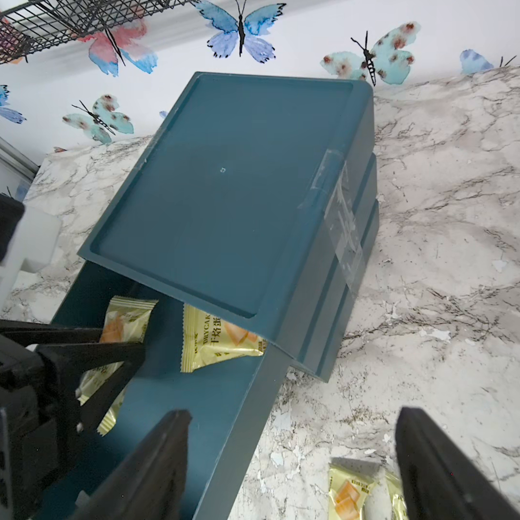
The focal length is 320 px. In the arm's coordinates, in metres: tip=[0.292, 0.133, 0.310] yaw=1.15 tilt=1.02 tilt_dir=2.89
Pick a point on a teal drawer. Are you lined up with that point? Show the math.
Teal drawer: at (245, 411)
Where the gripper would land if lowered vertically: (360, 449)
Offset right in the image ≈ -0.054 m
Offset up in the image ≈ 0.016 m
Image right, in the arm's axes = (cos(yaw), sin(yaw)) = (cos(1.15), sin(1.15)) = (0.408, 0.913)
Image up, in the arm's axes = (-sin(yaw), cos(yaw)) = (-0.913, 0.408)
Move = offset right * image right + offset up * image up = -0.054 * (0.408, 0.913) + 0.016 * (-0.913, 0.408) = (-0.037, -0.043) m
Target = tip + move = (0.292, 0.133) + (-0.037, -0.043) = (0.255, 0.090) m
Distance to move = sqrt((-0.037)^2 + (-0.043)^2) = 0.057 m
Lined up (within 0.02 m)? 0.057 >= 0.02, so no
